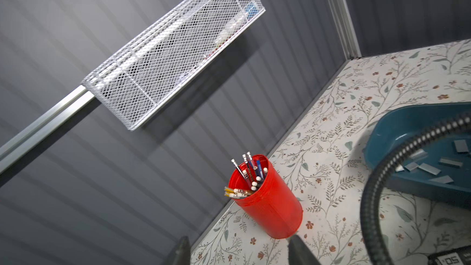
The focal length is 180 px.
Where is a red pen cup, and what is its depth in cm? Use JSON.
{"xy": [271, 203], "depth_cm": 35.3}
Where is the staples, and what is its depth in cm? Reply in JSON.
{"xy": [429, 169], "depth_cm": 32.6}
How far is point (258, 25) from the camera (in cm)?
56.4
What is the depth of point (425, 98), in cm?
43.0
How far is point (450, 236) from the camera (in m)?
0.264
